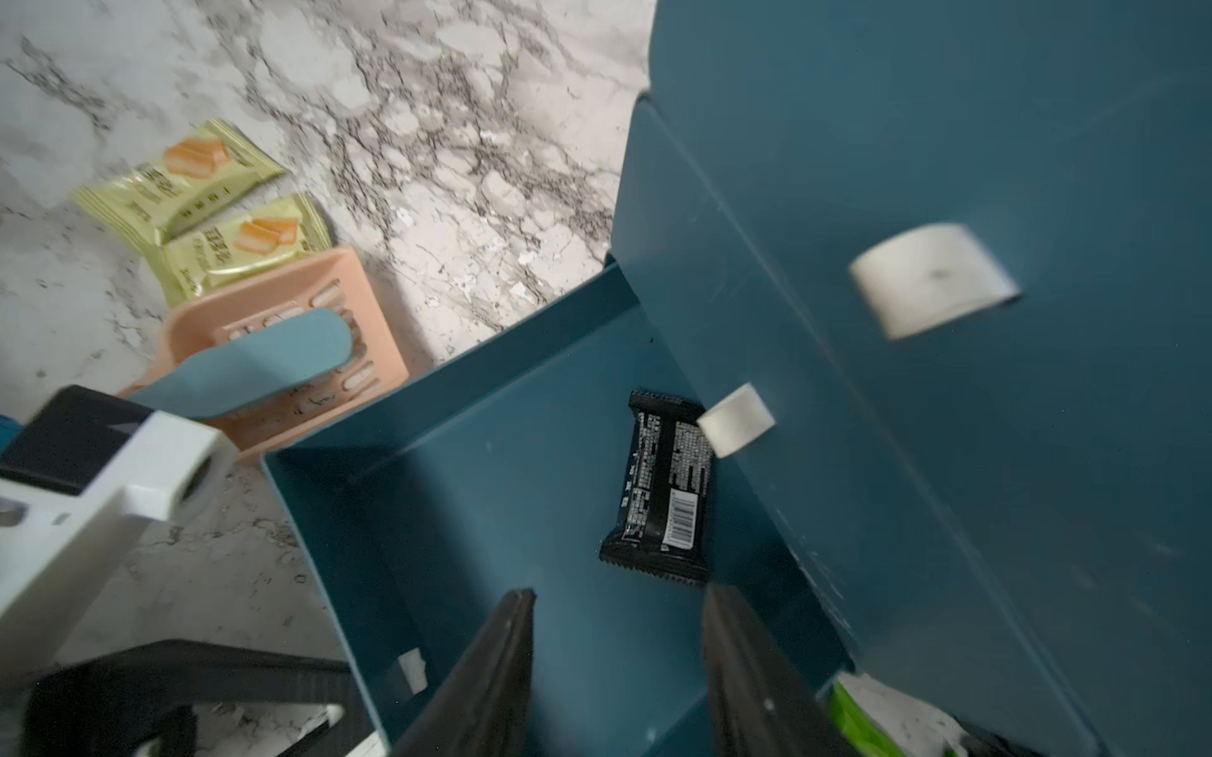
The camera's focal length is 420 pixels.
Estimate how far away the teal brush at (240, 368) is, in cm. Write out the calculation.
Real size ≈ 3.3 cm
Endpoints: (230, 341), (253, 404)
Apparent size = √((253 − 230)² + (404 − 341)²) = 67 px
Distance = focal length × real size ÷ apparent size = 420 × 3.3 ÷ 67 = 20.7 cm
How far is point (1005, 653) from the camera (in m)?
0.09
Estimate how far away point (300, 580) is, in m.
0.20
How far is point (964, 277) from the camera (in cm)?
6.3
